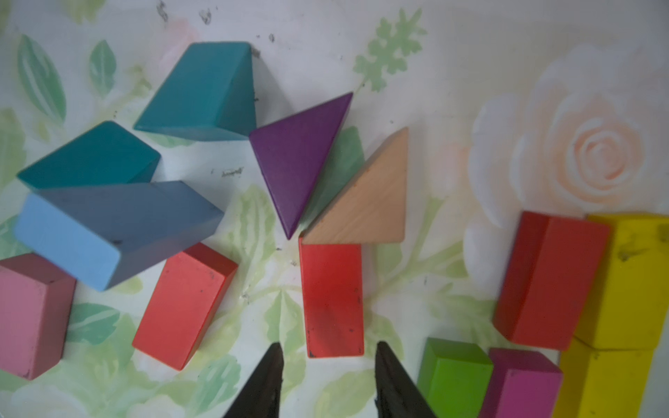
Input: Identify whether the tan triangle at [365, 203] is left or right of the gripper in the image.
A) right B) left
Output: A
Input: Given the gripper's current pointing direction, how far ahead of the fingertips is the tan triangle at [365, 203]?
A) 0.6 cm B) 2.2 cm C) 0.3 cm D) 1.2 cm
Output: B
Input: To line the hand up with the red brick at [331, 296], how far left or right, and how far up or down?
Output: right by 0.1 cm and up by 0.4 cm
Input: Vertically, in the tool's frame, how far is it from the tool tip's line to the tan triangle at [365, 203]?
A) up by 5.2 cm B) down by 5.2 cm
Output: A
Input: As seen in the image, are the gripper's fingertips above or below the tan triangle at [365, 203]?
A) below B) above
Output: A
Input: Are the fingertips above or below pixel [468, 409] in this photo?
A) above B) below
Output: A
